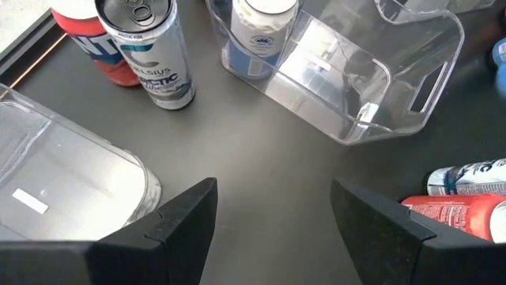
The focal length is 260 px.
> does the gripper need to shift left to line up with the blue-and-silver can seen at (141, 23)
[1] No
[2] Yes
2
> In the picture from the camera on the wrist, what's the up/down difference between the red can seen at (74, 12) and the gripper's direction line?
[1] up by 8.7 cm
[2] down by 8.7 cm
1
> If the hand keeps moving straight where it points, how far until the fingertips are level with the blue-and-silver can seen at (141, 23)?
[1] 16.0 cm
[2] 7.2 cm
[3] 10.8 cm
[4] 23.9 cm
3
> Up or down in my own frame, to aim at the blue-and-silver can seen at (141, 23)?
[1] down
[2] up
2
> If the gripper were to line up with the red can seen at (74, 12), would it shift left or right?
[1] left
[2] right
1
> Estimate depth: the red can seen at (74, 12).
[1] 21.2 cm
[2] 12.4 cm
[3] 61.4 cm
[4] 36.1 cm
1
